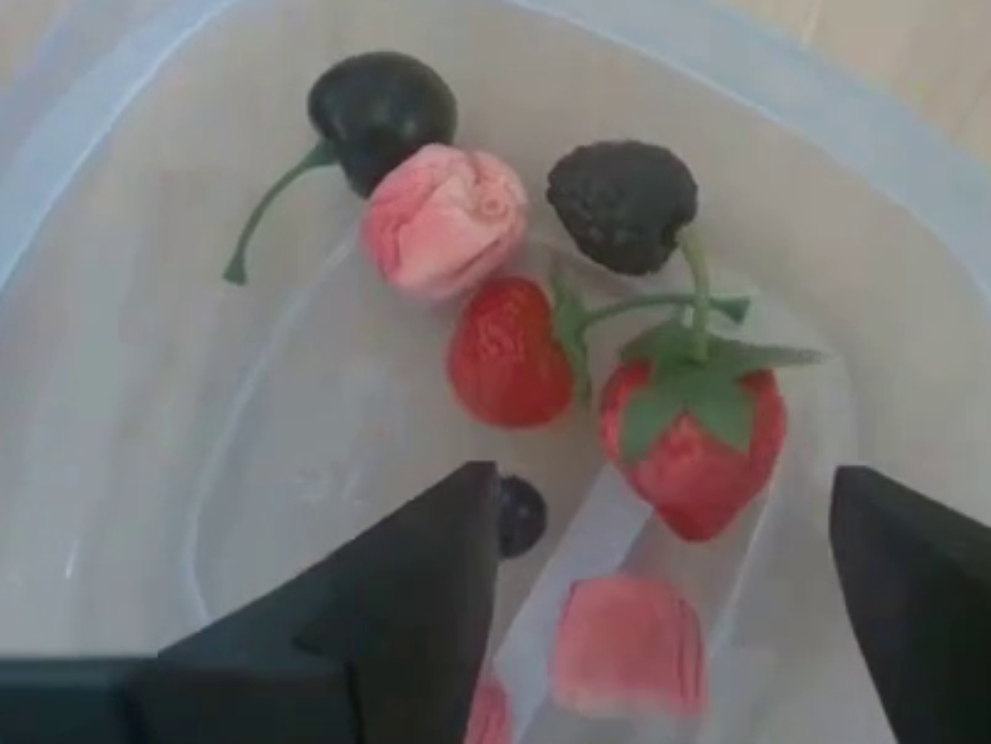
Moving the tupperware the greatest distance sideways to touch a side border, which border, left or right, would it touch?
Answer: Right.
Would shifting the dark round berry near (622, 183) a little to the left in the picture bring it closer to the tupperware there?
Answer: Yes.
